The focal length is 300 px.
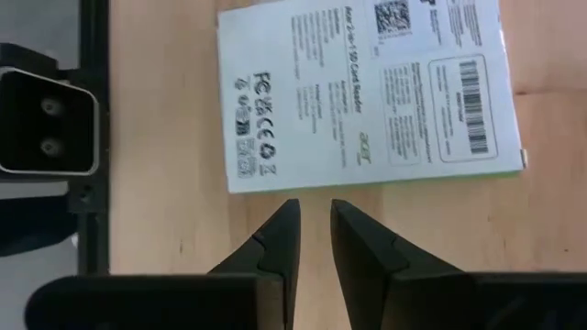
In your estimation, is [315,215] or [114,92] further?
[114,92]

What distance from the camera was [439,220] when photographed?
123 mm

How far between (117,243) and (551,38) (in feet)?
0.710

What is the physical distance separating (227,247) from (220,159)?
0.042m

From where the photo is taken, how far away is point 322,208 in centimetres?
13.3

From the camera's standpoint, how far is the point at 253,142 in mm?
124

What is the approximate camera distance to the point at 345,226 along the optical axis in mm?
86

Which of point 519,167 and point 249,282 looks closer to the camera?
point 249,282

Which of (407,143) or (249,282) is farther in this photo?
(407,143)

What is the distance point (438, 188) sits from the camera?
0.124m

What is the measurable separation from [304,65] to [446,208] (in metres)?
0.083

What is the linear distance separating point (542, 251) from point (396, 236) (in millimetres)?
83

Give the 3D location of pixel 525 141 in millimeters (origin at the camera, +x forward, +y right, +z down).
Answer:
(119, 94, -9)

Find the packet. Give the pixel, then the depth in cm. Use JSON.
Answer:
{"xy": [368, 92], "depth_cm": 11.6}

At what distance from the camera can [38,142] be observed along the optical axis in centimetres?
12.2

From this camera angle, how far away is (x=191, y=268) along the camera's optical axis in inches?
5.62

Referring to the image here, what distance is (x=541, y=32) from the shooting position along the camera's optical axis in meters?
0.121

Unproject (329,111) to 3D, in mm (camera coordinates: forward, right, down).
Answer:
(119, 15, -21)
